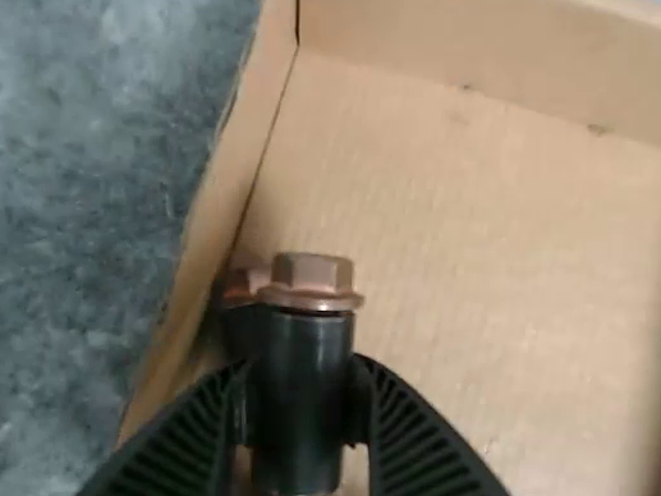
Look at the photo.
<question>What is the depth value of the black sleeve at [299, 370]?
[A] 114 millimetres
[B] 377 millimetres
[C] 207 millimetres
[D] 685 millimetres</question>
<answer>[A] 114 millimetres</answer>
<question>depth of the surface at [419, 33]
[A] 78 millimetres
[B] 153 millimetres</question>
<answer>[B] 153 millimetres</answer>
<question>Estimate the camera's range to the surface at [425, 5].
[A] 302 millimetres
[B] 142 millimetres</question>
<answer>[B] 142 millimetres</answer>
